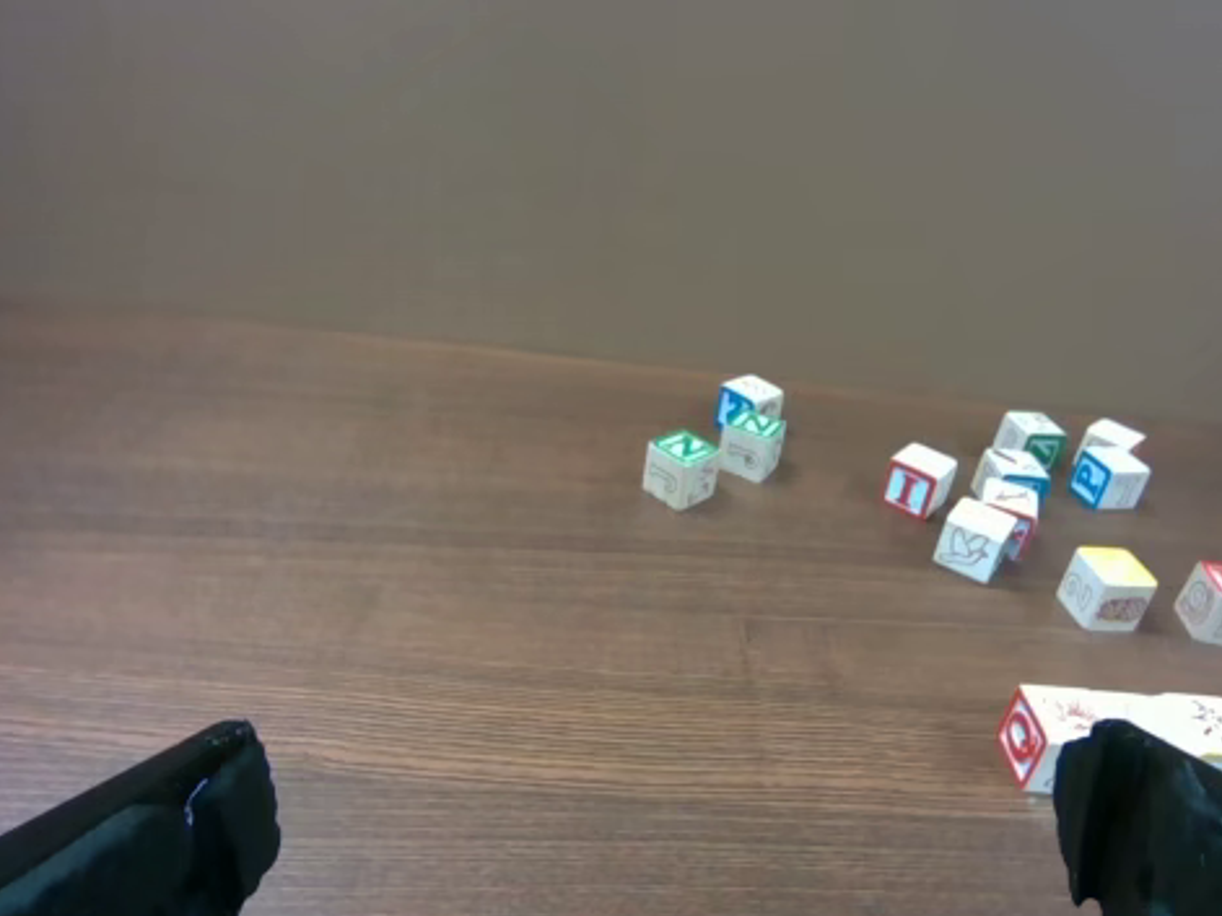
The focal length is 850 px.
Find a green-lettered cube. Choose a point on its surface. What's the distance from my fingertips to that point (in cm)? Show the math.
Where the fingertips would meet: pixel (669, 766), depth ≈ 9.5 cm
Green-lettered cube: pixel (681, 468), depth ≈ 44.8 cm
Ahead = object depth - fingertip depth = 44.8 - 9.5 = 35.3 cm
Right of the fingertips ≈ 0.3 cm
Down from the fingertips ≈ -3.4 cm
Distance = sqrt(ahead^2 + right^2 + down^2) = sqrt(35.3^2 + 0.3^2 + (-3.4)^2) = 35.5 cm
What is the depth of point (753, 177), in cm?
56.5
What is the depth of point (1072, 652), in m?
0.400
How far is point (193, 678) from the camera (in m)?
0.313
